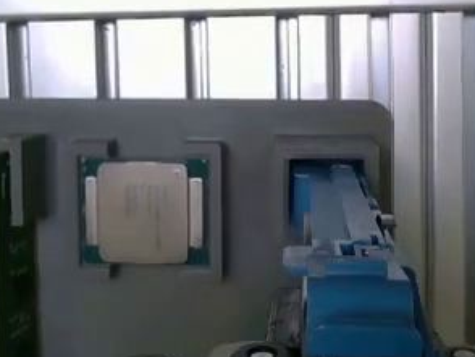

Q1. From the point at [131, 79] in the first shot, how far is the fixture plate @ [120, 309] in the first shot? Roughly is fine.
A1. 0.10 m

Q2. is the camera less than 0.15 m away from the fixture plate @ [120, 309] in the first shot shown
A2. no

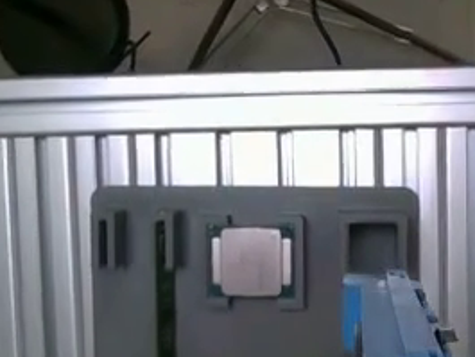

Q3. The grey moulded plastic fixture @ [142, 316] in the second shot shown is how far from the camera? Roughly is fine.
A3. 0.45 m

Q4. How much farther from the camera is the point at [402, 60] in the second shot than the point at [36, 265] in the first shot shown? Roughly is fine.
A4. 0.90 m

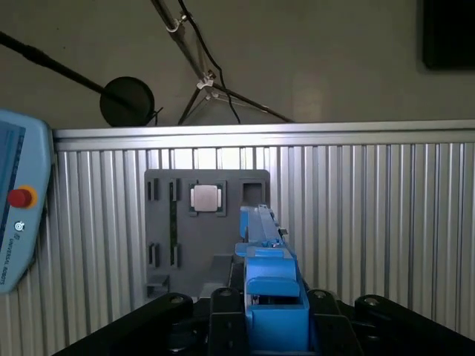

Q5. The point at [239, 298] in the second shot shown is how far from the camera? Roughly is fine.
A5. 0.44 m

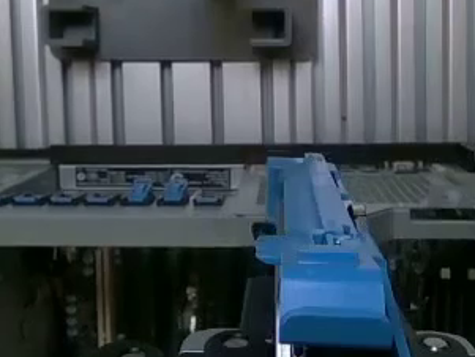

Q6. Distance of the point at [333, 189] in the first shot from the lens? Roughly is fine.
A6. 0.21 m

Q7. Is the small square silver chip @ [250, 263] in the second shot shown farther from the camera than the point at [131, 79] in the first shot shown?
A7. yes

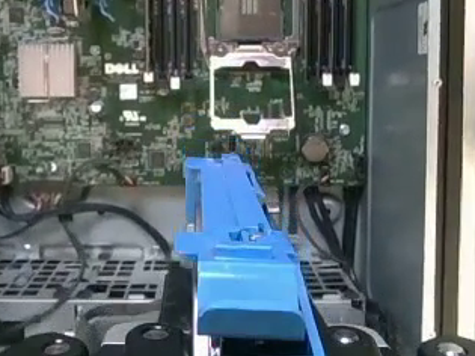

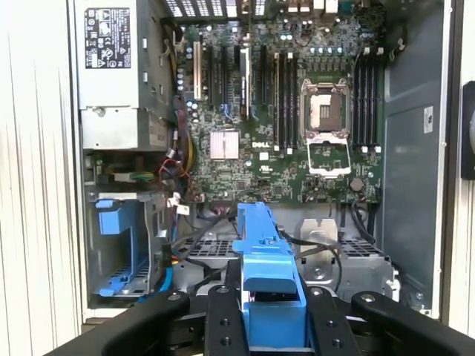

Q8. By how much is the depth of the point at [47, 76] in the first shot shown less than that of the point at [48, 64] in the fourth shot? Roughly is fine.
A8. 0.20 m

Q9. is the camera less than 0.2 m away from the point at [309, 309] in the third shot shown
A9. yes

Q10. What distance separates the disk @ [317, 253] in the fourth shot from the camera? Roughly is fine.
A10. 0.13 m

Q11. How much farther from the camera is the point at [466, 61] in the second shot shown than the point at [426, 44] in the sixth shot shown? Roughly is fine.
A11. 0.85 m

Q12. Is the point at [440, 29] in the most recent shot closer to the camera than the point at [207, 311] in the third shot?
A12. no

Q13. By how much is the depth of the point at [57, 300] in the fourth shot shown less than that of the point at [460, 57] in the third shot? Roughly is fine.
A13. 0.71 m

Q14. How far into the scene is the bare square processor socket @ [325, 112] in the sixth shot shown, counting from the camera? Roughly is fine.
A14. 0.46 m

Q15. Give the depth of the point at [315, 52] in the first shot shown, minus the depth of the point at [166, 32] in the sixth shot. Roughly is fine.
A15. -0.15 m

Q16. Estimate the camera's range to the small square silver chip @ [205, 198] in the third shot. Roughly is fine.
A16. 0.47 m

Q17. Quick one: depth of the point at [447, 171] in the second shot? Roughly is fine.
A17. 0.44 m

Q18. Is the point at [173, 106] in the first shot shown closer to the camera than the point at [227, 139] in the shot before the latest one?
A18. yes

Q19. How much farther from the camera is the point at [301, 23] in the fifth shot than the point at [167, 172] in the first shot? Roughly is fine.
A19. 0.20 m

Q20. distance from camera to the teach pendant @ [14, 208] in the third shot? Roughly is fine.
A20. 0.46 m

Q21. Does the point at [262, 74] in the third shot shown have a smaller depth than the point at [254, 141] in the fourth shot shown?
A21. no

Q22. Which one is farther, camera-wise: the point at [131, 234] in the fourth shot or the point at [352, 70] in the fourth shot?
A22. the point at [352, 70] in the fourth shot

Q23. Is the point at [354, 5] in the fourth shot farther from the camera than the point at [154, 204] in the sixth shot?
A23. yes

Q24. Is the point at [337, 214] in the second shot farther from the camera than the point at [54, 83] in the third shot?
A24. no

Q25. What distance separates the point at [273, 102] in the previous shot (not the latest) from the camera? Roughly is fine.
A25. 0.47 m

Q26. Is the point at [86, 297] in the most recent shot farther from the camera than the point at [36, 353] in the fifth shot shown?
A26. yes

